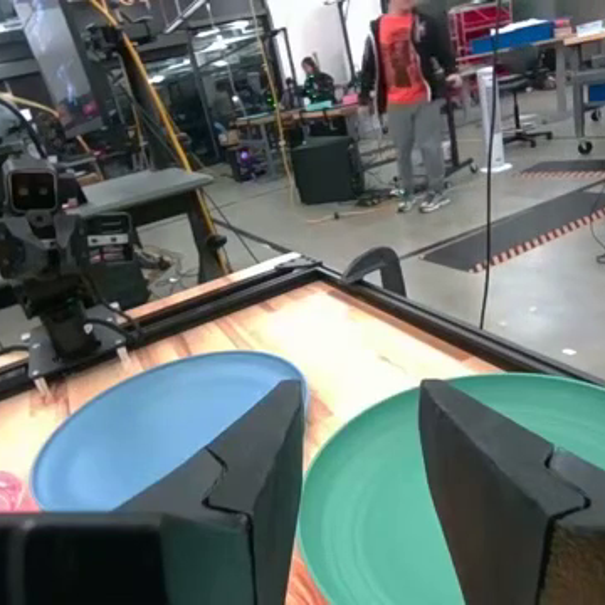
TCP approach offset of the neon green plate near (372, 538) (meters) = 0.19
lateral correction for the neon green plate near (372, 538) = right
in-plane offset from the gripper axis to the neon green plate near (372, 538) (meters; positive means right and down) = [0.03, 0.22]
